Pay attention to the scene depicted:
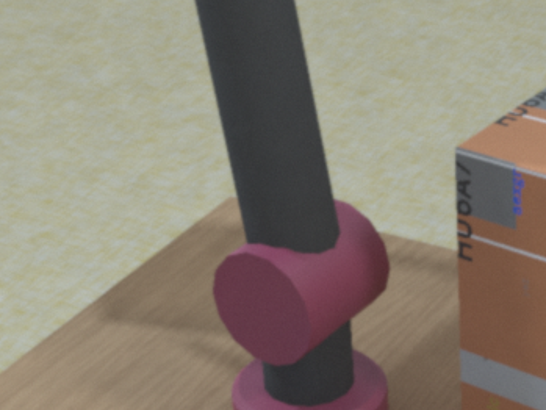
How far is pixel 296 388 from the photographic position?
36.83 inches

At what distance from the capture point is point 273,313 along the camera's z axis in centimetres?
90.3

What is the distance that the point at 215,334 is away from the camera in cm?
107.5

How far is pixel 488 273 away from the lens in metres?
0.860

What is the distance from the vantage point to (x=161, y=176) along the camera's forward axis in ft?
8.930

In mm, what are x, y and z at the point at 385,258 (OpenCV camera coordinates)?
(60, 28, 933)

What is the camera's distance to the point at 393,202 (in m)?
2.594

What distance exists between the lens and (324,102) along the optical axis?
2.921 m

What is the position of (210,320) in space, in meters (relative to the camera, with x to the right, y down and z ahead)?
(-0.038, 0.071, 1.090)

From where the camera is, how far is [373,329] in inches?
42.03

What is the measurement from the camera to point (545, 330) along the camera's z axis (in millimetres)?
852

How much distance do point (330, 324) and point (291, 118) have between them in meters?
0.111

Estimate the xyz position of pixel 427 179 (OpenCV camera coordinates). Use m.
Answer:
(0.233, -0.039, 2.653)

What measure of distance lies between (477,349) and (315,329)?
0.082 meters
